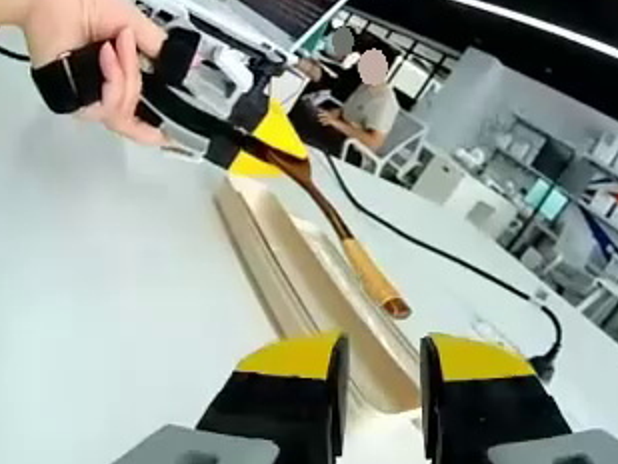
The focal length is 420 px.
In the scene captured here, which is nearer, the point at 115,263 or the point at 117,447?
the point at 117,447

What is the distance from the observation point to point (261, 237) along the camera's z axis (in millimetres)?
297

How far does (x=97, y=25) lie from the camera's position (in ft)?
0.637

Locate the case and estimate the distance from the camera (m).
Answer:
[293, 267], 0.321 m

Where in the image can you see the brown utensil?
(343, 237)

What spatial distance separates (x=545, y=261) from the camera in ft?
12.746

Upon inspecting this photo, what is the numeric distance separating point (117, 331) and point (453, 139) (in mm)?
5427

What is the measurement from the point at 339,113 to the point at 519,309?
212.5cm

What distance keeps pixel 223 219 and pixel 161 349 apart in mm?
160

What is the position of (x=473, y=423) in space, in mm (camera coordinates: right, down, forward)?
(30, 39, 73)

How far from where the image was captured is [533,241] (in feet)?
13.394

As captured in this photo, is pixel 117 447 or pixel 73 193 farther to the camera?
pixel 73 193

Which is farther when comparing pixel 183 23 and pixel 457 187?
pixel 457 187

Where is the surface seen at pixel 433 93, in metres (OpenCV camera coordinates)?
(1.612, -1.811, 5.154)

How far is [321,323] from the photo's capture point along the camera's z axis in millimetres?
279

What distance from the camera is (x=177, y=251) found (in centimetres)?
26.2

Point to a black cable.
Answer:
[455, 257]

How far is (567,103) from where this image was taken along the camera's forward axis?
4501 millimetres

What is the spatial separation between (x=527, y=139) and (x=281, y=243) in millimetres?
5298

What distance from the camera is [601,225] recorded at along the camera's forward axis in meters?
4.155
